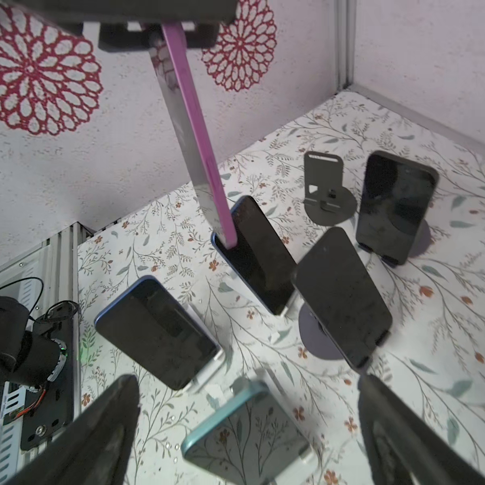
**Would rotating the camera to the left push the empty dark phone stand at column 325, row 189 further from the centre of view?**
Yes

**Sorting detections by x descending, would the empty dark phone stand at column 325, row 189 come before or after an object sitting exactly at the image centre?**
Before

